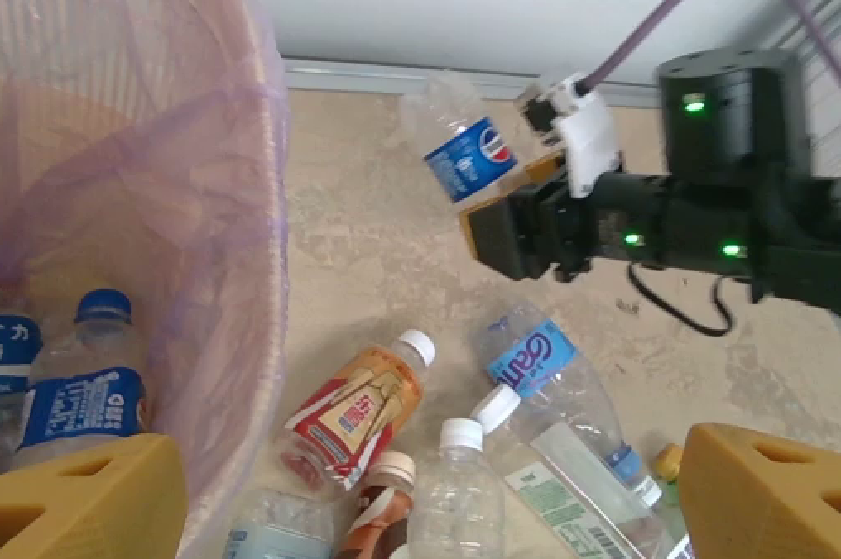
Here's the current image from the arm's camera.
What's the straight-line gap from fingertip to the bottle seen at (348, 422)? No need to be exact. Answer: From the fingertips, the distance to the bottle seen at (348, 422) comes to 337 mm.
